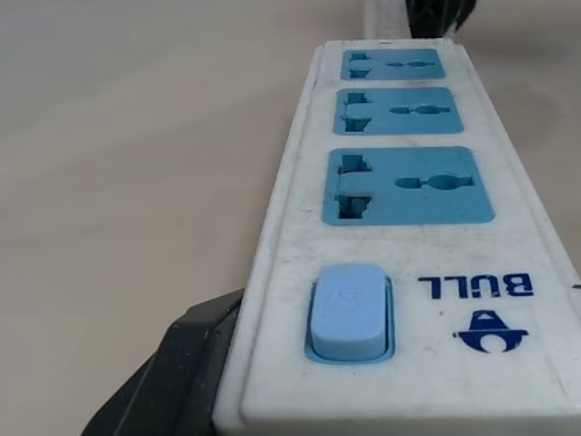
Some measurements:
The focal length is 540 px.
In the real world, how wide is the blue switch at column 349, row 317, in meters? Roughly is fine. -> 0.01 m
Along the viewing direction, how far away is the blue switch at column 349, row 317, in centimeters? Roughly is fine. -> 8 cm
